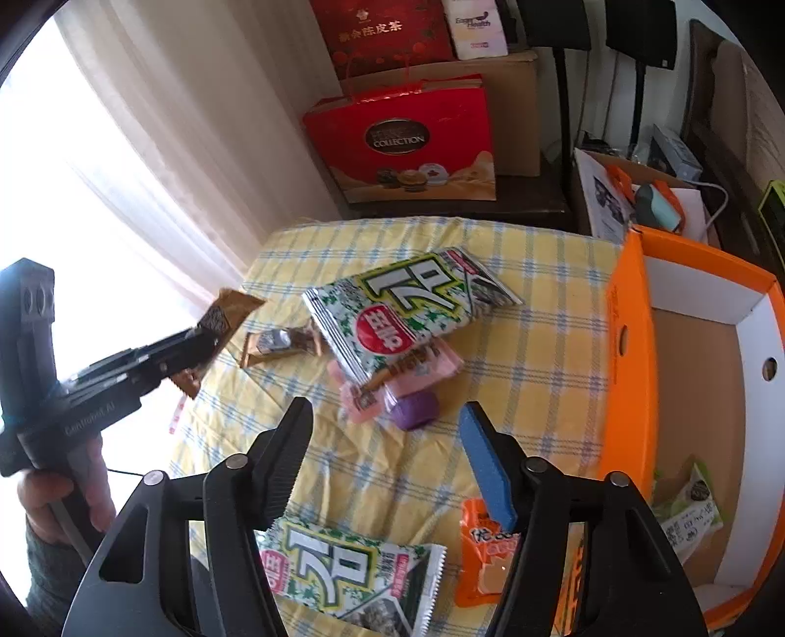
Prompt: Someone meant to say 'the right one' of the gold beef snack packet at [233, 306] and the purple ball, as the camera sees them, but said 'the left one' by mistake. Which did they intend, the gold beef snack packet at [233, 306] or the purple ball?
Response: the purple ball

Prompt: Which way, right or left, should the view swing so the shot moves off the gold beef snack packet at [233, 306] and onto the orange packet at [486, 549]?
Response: right

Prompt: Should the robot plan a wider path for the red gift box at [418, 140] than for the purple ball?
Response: yes

